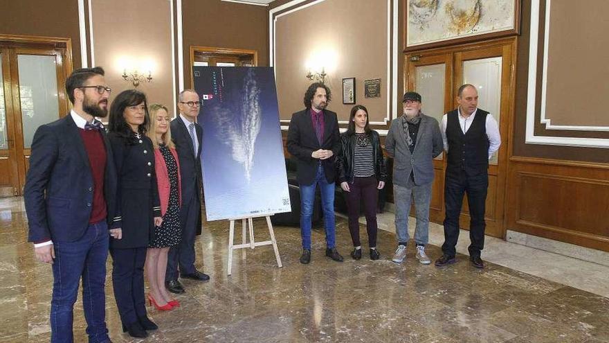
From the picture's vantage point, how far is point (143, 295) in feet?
9.12

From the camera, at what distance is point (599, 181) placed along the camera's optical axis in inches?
158

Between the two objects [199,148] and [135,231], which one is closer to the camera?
[135,231]

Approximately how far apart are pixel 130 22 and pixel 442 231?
18.9 ft

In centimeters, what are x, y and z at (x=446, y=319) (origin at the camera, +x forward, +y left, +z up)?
(298, -91, -94)

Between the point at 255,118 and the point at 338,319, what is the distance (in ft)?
5.69

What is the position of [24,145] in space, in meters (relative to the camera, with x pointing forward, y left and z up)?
(7.41, 4.44, 0.41)

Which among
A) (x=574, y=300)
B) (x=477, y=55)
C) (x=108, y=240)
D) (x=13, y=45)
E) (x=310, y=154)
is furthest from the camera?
(x=13, y=45)

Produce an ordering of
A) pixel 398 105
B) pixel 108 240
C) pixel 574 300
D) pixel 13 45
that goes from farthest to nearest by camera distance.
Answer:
pixel 13 45 → pixel 398 105 → pixel 574 300 → pixel 108 240

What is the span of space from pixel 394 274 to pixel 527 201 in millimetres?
1710

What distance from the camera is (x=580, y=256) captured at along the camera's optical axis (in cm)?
417

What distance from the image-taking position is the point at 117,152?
249cm

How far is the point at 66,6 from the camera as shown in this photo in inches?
279

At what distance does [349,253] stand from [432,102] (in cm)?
229

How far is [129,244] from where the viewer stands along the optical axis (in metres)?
2.56

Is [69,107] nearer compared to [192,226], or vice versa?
[192,226]

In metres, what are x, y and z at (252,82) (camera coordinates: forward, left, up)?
(3.85, 0.42, 0.73)

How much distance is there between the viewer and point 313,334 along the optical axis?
2.80m

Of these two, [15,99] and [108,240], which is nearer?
[108,240]

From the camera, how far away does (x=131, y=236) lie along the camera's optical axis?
8.39 ft

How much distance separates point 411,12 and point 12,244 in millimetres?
5148

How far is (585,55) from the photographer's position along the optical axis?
405cm

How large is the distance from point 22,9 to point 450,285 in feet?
22.9
